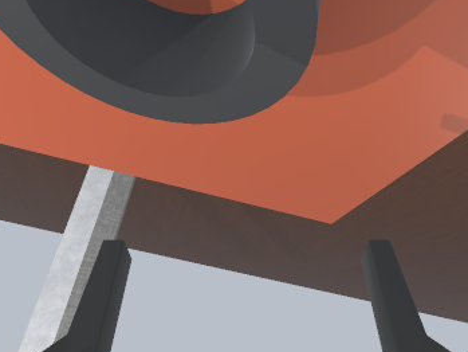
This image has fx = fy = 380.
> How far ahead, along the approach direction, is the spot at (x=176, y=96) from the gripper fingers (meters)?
0.075m or so.
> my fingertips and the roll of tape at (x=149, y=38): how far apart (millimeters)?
The roll of tape at (x=149, y=38) is 112mm away.
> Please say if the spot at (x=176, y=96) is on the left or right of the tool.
left
